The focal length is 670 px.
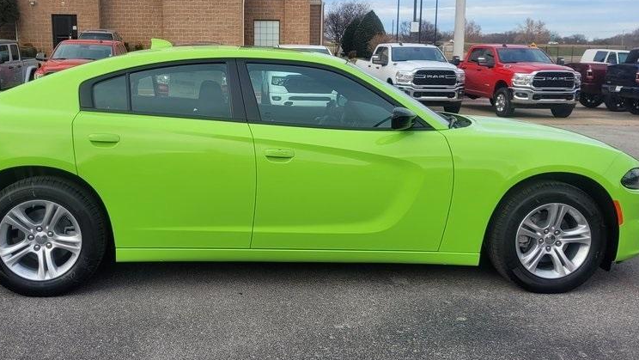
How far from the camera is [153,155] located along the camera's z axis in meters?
4.14

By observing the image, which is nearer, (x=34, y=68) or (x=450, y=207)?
(x=450, y=207)

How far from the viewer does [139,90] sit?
170 inches

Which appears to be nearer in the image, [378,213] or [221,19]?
[378,213]

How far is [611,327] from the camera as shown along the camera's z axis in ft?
13.6

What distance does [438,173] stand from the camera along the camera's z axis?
436 cm

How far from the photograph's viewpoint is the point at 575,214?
4.58m

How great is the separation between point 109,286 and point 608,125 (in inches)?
610

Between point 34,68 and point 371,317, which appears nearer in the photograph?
point 371,317

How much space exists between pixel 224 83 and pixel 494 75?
52.2ft

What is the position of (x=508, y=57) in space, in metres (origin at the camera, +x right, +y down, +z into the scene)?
(5.35, -3.47, 19.27)

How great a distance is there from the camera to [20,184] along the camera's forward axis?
4.12 metres

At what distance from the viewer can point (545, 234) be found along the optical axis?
15.0ft

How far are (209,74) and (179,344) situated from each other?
1761 millimetres

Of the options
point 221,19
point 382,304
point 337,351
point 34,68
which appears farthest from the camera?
point 221,19

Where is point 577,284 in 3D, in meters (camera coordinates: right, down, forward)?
(1.74, 0.71, 4.67)

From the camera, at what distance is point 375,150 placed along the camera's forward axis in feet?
14.1

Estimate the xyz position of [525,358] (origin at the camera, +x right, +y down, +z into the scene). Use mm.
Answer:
(1099, 957, 3698)

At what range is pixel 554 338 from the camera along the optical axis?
3961 millimetres

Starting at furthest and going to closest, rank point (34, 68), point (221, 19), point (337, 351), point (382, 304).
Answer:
point (221, 19)
point (34, 68)
point (382, 304)
point (337, 351)

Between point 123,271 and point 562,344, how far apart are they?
2.95m

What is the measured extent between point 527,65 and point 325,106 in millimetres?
15028

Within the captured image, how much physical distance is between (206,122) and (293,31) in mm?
36046
